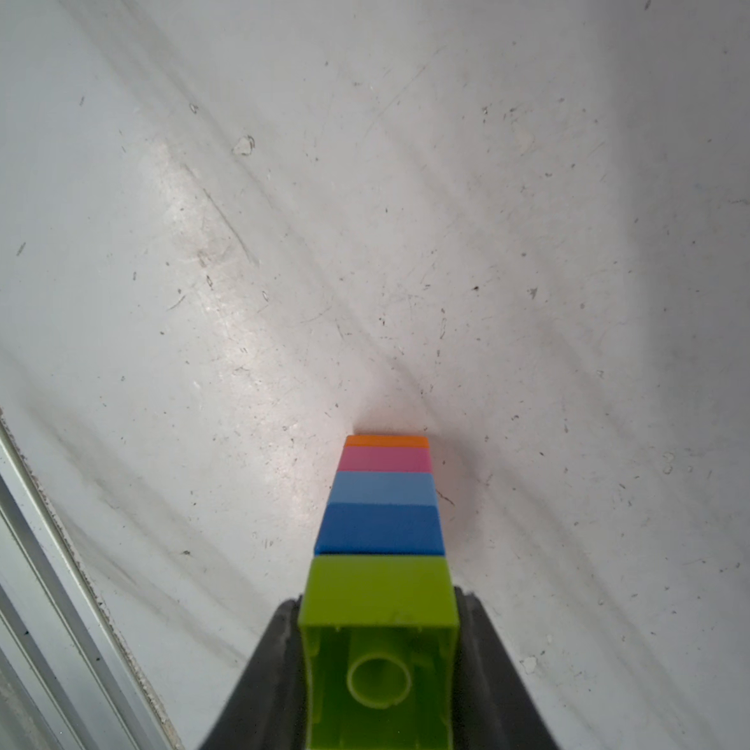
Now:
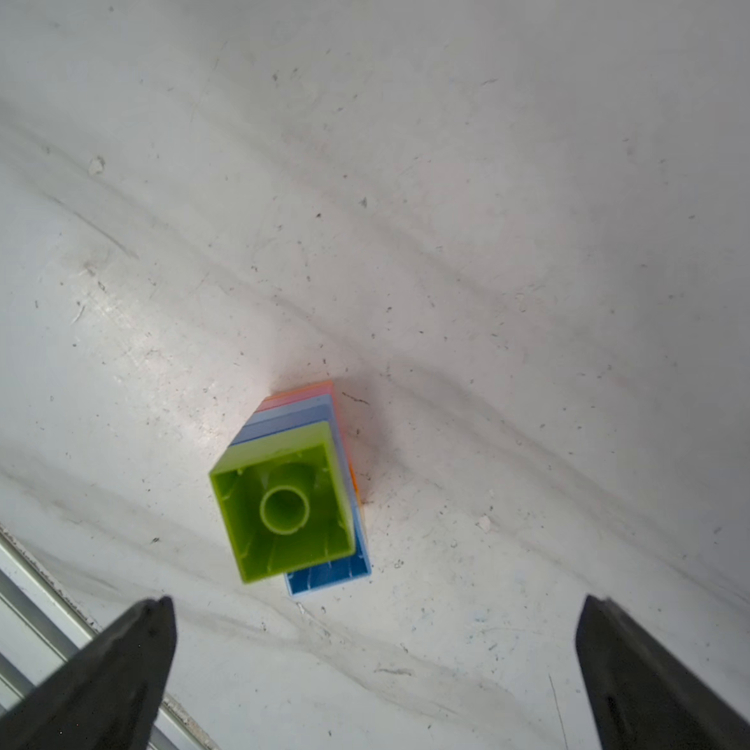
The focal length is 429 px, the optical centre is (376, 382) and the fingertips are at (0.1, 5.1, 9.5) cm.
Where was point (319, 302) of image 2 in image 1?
[441, 382]
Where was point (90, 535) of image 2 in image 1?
[122, 524]
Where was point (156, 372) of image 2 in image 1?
[240, 391]
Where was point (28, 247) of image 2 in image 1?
[142, 211]
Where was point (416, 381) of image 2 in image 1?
[514, 501]
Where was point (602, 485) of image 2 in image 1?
[672, 676]
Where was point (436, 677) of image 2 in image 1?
out of view
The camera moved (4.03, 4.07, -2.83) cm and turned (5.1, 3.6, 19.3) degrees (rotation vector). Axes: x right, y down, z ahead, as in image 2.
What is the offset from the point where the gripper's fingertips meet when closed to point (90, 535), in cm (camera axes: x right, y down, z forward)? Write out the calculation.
Match in image 1: (122, 524)
Lens distortion: small
Without the rotation = (122, 524) rotated by (-5.1, -3.6, -19.3) degrees = (146, 662)
Parallax in y = 662 − 535 = 127 px
Pixels from centre = 662 − 382 = 280 px
Depth = (focal length × move down − pixels from centre × move ahead) ÷ parallax = (429 × 4.07 − 280 × (-2.83)) ÷ 127 = (1746.03 − (-792.4)) ÷ 127 = 2538.43 ÷ 127 = 20.0 cm
Right of the camera ≈ -13.4 cm
Down from the camera ≈ 6.7 cm
From the fingertips = (right, down, depth) − fingertips = (-13.4, 6.7, 20.0) − (0.1, 5.1, 9.5) = (-13.5, 1.6, 10.5) cm
If I closed now, would that point be between the fingertips? no
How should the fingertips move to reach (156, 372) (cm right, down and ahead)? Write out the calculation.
Match in image 1: (240, 391)
Lens distortion: small
Without the rotation = (240, 391) rotated by (-5.1, -3.6, -19.3) degrees = (226, 480)
Parallax in y = 480 − 372 = 108 px
Pixels from centre = 480 − 382 = 98 px
Depth = (focal length × move down − pixels from centre × move ahead) ÷ parallax = (429 × 4.07 − 98 × (-2.83)) ÷ 108 = (1746.03 − (-277.34)) ÷ 108 = 2023.37 ÷ 108 = 18.7 cm
Right of the camera = (x − centre x) × depth ÷ focal length = (156 − 376) × 18.7 ÷ 429 = -9.6 cm
Down from the camera = (y − centre y) × depth ÷ focal length = (372 − 382) × 18.7 ÷ 429 = -0.4 cm
From the fingertips = (right, down, depth) − fingertips = (-9.6, -0.4, 18.7) − (0.1, 5.1, 9.5) = (-9.7, -5.5, 9.2) cm
If I closed now, would that point be between the fingertips? no
